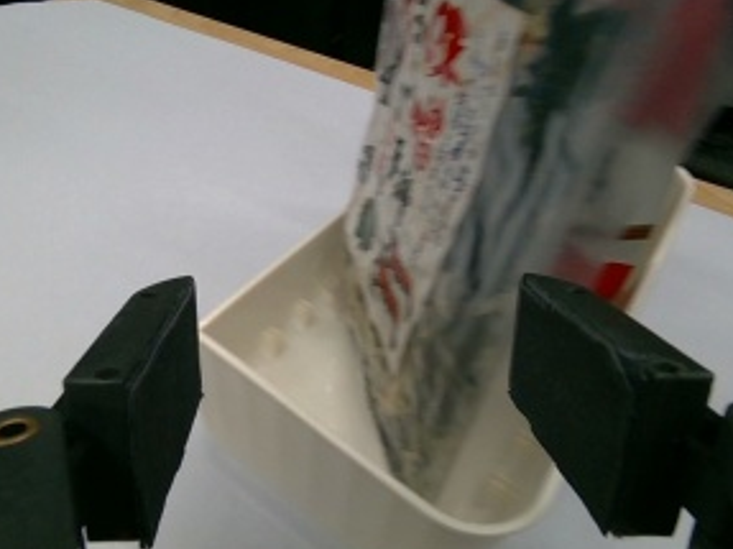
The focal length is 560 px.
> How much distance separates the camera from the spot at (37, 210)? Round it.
14 in
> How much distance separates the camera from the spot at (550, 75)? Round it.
5 in
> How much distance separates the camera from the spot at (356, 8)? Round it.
67 in
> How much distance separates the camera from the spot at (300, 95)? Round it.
20 in
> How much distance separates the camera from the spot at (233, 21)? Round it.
67 in
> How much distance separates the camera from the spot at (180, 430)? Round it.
3 in
